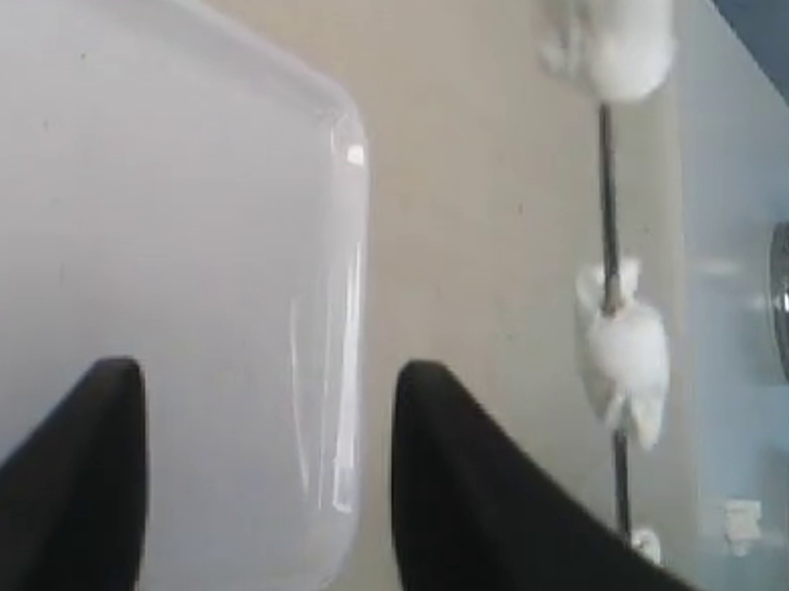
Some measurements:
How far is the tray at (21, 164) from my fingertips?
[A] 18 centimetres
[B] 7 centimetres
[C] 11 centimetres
A
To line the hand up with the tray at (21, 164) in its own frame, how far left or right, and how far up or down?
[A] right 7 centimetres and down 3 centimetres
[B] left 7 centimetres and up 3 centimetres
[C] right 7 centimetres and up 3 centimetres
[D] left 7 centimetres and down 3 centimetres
D
